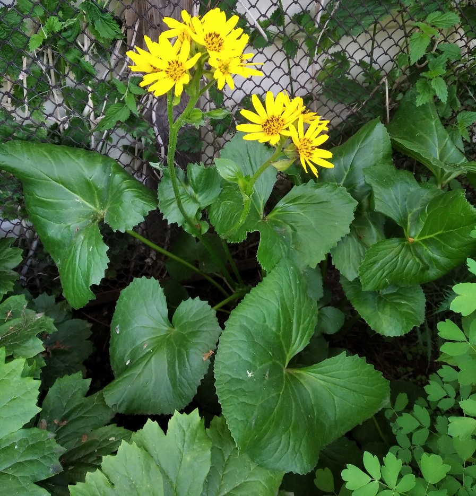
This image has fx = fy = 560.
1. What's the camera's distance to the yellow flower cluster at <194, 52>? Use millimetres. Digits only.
701
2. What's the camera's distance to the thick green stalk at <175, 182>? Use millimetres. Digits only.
816
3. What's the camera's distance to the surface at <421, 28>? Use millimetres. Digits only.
981
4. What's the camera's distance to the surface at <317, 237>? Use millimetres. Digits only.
865
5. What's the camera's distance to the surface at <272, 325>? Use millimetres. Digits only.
796
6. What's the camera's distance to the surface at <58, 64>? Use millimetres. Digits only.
910
